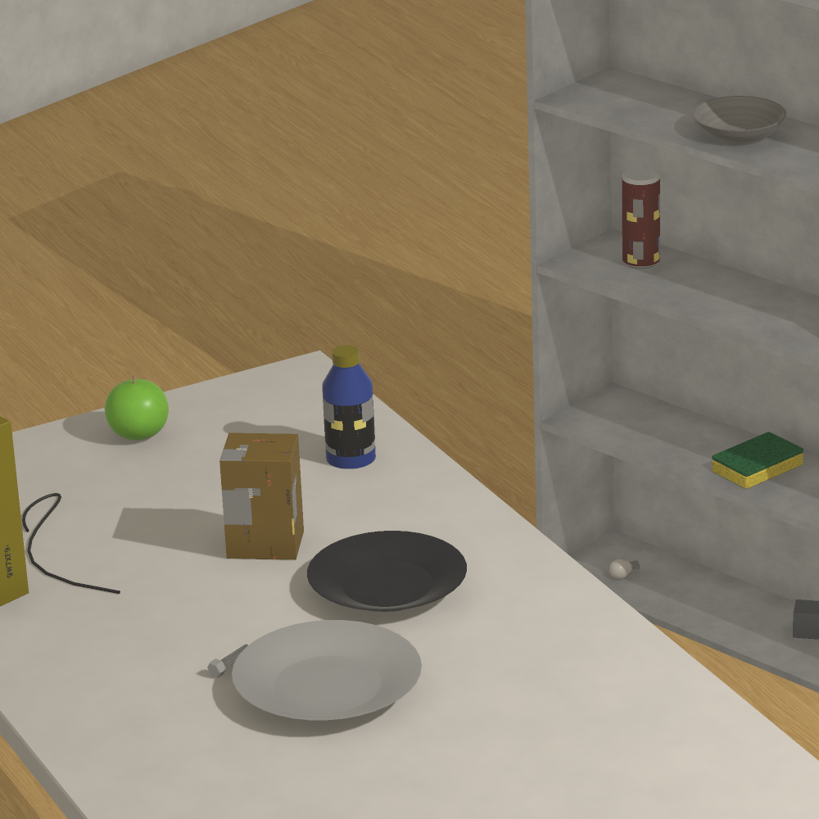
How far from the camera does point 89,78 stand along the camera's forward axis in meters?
6.592

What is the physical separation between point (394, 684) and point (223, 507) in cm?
33.4

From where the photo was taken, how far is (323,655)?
3.219 m

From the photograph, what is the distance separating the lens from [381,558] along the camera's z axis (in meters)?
3.386

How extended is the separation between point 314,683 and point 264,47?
3750 mm

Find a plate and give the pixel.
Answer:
[327,670]

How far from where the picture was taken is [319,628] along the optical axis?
3.239 m

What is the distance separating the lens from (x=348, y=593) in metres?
3.327

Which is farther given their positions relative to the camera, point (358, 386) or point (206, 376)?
point (206, 376)

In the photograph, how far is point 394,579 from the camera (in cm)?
334.9

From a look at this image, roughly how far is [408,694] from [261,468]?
1.089 feet

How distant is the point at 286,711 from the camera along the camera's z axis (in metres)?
3.114

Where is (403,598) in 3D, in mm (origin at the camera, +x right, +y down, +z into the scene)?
(-6, 194, 3314)

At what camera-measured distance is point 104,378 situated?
17.733 feet

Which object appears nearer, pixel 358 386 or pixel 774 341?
pixel 358 386

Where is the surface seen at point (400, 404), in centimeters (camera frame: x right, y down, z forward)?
(-1.4, -0.7, 527.8)

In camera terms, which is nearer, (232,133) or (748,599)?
(748,599)

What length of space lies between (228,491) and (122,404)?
297 millimetres
